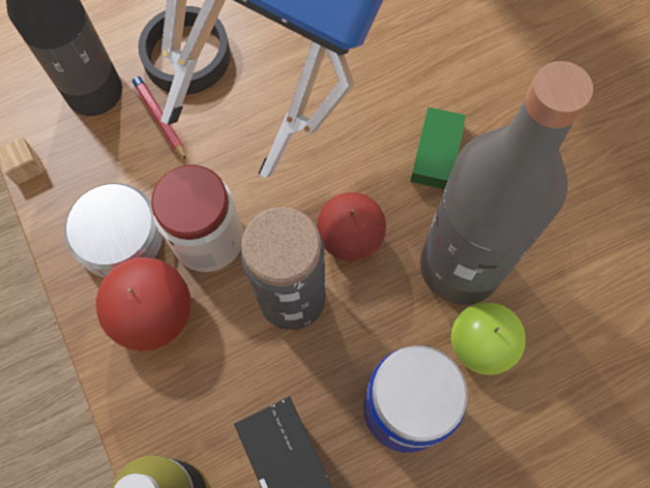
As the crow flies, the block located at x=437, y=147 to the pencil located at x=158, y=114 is 276 mm.
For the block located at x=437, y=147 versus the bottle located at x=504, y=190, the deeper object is the block.
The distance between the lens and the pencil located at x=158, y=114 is 695 mm.
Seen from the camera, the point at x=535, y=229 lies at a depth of 465 mm.
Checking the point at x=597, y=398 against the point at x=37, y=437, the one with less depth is the point at x=597, y=398.
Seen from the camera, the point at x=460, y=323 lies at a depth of 589 mm.
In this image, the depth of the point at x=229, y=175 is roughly 683 mm.
